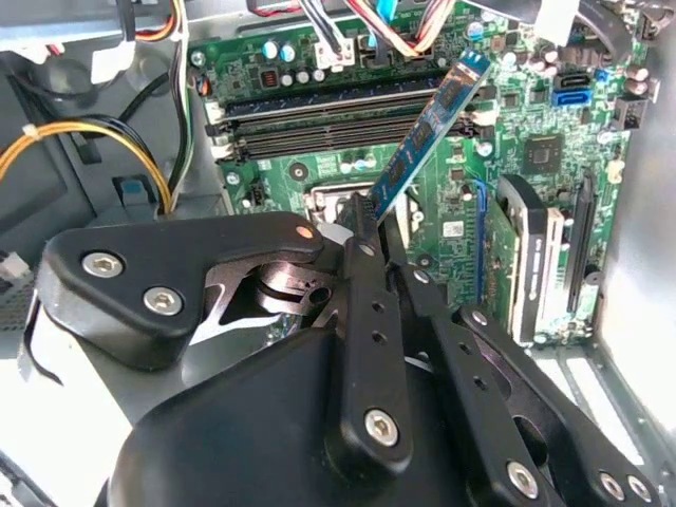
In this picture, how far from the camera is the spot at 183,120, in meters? 0.250 meters
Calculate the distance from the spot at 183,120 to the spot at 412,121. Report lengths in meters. 0.136 meters
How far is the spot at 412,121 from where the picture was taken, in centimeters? 23.9 centimeters
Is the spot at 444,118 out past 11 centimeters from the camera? yes
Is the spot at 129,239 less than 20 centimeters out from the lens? yes
